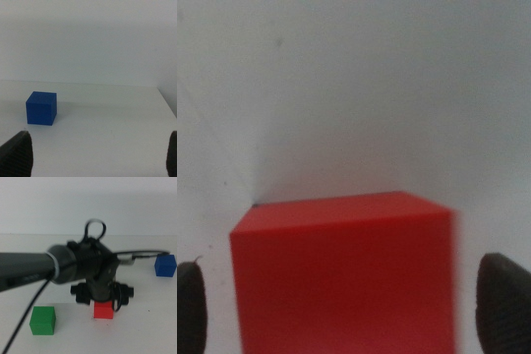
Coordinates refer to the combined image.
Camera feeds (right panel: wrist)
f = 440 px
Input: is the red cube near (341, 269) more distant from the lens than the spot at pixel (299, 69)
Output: no
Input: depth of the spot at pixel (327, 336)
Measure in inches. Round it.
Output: 4in or so.
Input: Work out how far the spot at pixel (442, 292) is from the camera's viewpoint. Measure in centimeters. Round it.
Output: It's roughly 12cm from the lens.
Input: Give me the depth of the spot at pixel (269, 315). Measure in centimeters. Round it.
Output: That's 11cm.
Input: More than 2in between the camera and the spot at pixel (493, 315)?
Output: yes
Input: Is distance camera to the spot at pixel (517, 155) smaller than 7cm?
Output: no
